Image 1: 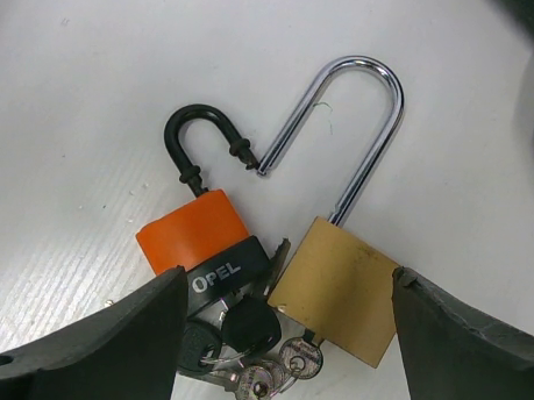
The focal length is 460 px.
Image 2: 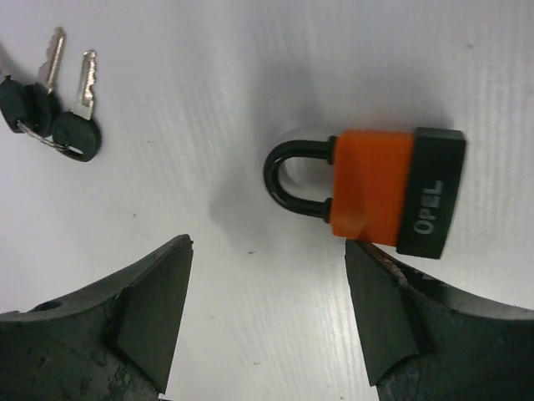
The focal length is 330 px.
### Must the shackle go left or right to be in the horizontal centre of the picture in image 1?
left

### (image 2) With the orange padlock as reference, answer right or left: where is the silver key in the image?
left

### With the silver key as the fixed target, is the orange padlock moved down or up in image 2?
up

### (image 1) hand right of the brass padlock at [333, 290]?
no

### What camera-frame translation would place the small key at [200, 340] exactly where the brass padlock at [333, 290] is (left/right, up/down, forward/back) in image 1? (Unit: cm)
right by 5.7, then up by 2.1, then forward by 0.2

